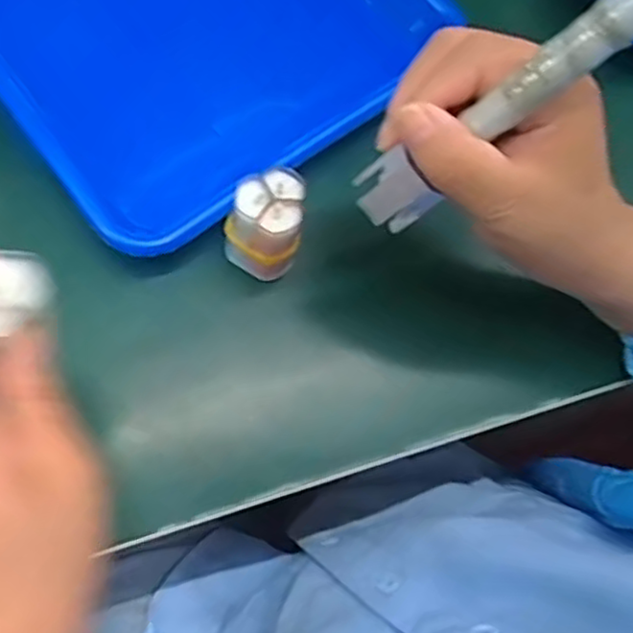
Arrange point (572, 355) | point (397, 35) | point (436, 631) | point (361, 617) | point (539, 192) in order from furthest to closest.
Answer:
1. point (397, 35)
2. point (572, 355)
3. point (361, 617)
4. point (436, 631)
5. point (539, 192)

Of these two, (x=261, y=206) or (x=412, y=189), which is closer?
(x=412, y=189)

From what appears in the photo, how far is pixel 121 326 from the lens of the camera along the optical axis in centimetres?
45.5

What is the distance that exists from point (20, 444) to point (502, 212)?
206 mm

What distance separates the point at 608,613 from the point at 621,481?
0.479 ft

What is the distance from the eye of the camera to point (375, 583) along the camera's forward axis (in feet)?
1.274

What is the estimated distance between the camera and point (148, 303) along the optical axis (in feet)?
1.469

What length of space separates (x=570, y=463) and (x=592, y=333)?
0.450 ft

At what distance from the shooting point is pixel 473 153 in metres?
0.295

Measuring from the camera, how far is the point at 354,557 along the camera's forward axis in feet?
1.360

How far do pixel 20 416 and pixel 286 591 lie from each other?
255 millimetres

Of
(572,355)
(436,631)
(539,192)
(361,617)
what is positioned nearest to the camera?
(539,192)

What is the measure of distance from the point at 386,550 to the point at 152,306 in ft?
0.662

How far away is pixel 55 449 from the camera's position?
9.41 inches

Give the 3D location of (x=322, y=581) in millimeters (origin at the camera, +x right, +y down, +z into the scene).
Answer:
(2, 152, 412)

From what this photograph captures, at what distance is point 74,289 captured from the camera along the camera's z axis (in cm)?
43.9

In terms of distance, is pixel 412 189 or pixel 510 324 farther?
pixel 510 324

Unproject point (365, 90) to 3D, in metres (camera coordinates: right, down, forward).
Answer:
(0.033, -0.161, 0.533)

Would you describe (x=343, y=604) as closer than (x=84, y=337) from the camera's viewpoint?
Yes

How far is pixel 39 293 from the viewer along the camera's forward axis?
0.802 feet

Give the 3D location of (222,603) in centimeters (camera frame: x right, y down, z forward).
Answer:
(-6.3, 19.2, 47.1)

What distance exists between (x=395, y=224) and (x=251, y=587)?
27.9 cm

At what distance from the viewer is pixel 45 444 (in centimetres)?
23.6
